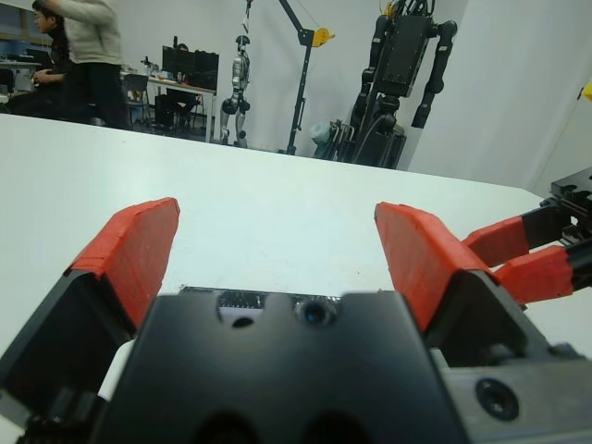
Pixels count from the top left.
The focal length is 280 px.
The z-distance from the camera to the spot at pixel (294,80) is 9.9 ft.
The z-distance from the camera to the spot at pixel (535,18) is 7.4 ft.
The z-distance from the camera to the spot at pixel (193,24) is 9.4 ft.
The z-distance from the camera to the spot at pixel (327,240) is 1.1 ft.
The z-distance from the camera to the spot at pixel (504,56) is 7.8 ft.
